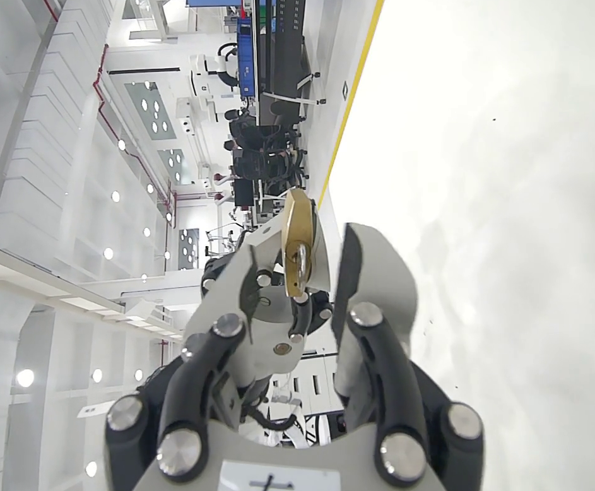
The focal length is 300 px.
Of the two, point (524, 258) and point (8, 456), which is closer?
point (524, 258)

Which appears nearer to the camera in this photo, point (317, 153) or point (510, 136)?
point (510, 136)

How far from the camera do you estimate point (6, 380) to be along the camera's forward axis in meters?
2.75

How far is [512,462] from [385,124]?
0.36 metres

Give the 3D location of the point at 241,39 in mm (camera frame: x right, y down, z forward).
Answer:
(-504, -1868, 2667)

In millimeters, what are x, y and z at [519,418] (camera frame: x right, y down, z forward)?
(166, 129, 226)

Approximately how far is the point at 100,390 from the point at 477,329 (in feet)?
18.34

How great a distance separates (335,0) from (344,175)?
289.4cm

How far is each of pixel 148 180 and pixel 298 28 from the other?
526.3 centimetres

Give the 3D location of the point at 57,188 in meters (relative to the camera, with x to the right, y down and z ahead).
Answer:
(-3.254, -0.784, 3.768)

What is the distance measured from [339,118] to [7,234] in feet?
12.26

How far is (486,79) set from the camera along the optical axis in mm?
222

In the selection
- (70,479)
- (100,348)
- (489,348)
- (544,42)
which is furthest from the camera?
(100,348)

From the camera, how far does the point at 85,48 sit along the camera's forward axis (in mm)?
4357

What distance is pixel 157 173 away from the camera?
665.7 centimetres

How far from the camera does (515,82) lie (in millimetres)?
198

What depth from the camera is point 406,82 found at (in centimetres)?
32.6

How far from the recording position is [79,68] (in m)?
4.24

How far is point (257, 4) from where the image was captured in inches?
96.56

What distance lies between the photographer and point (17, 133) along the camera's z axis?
3463mm

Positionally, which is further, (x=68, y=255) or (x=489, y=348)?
(x=68, y=255)

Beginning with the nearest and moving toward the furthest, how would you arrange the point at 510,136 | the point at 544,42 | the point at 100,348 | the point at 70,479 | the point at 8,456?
the point at 544,42
the point at 510,136
the point at 8,456
the point at 70,479
the point at 100,348

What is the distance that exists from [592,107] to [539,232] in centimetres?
7.5
